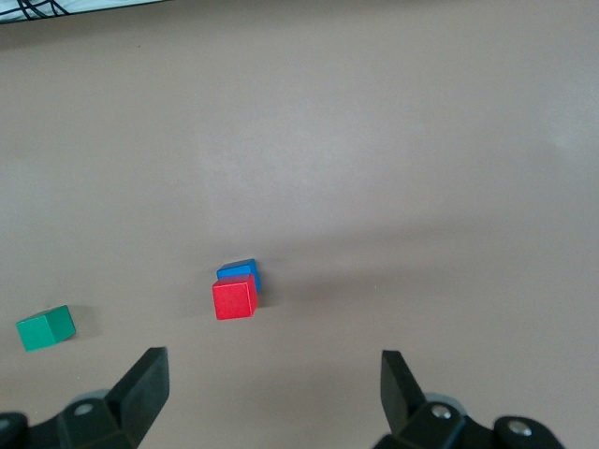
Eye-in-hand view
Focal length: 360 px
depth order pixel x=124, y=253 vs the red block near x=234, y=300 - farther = pixel x=124, y=253
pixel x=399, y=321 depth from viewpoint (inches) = 22.6
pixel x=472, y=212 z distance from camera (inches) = 21.8
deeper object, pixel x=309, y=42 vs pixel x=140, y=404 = pixel x=309, y=42
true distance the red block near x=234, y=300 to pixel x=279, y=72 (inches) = 13.4
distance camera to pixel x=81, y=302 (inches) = 23.2
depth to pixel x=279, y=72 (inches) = 21.4
